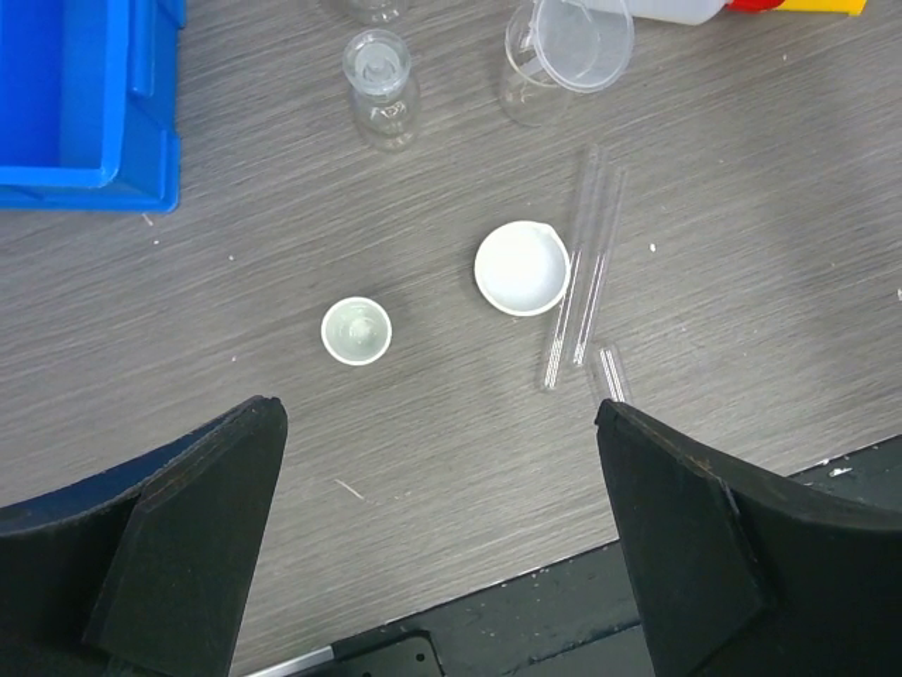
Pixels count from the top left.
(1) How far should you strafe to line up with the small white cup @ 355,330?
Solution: Left: 6.2cm
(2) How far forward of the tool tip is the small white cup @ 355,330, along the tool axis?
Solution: Roughly 16.9cm
